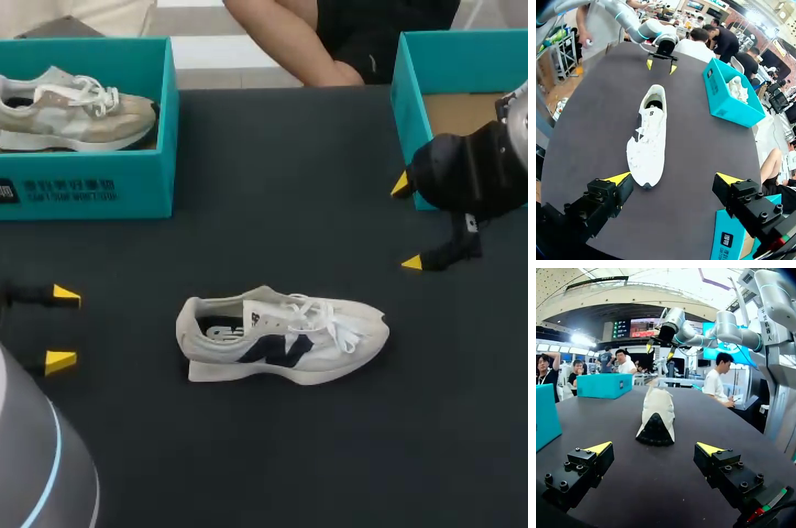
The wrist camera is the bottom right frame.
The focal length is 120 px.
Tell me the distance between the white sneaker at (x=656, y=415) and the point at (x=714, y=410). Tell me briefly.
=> ~40.6 cm
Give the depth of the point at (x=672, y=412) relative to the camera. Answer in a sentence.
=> I'd say 25.6 cm.
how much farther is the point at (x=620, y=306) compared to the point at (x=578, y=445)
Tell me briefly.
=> 370.7 cm more distance.
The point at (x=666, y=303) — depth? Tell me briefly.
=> 414.2 cm or so.
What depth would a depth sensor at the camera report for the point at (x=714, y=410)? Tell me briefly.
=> 53.7 cm.
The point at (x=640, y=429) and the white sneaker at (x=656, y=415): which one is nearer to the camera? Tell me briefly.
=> The white sneaker at (x=656, y=415).
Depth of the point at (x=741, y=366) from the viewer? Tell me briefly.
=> Roughly 280.6 cm from the viewpoint.
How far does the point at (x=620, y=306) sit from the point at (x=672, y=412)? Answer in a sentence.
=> It's about 611.9 cm.
